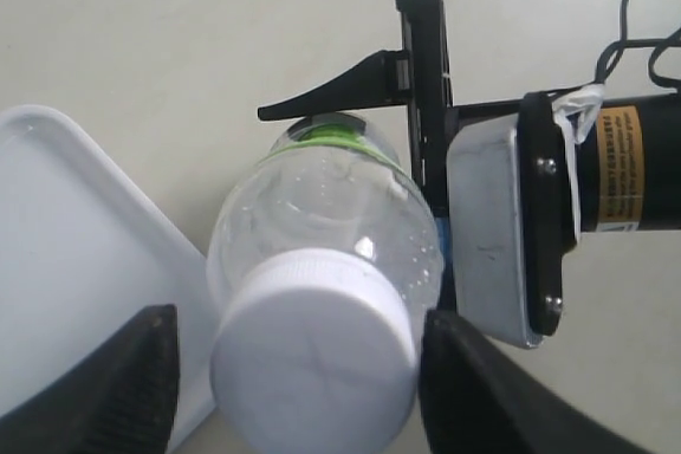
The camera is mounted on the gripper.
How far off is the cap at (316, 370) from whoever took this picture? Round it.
4 inches
